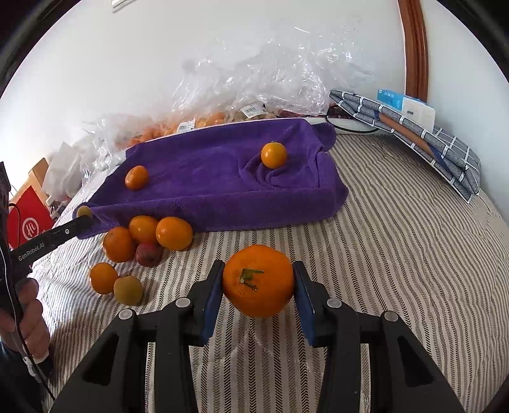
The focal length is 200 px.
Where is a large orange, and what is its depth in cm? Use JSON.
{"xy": [258, 273], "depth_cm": 9.6}
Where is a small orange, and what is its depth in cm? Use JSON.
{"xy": [174, 233], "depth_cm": 16.3}
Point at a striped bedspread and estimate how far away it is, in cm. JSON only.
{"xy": [405, 247], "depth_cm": 14.1}
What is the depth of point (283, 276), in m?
0.098
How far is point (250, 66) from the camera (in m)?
0.356
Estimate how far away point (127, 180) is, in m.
0.247
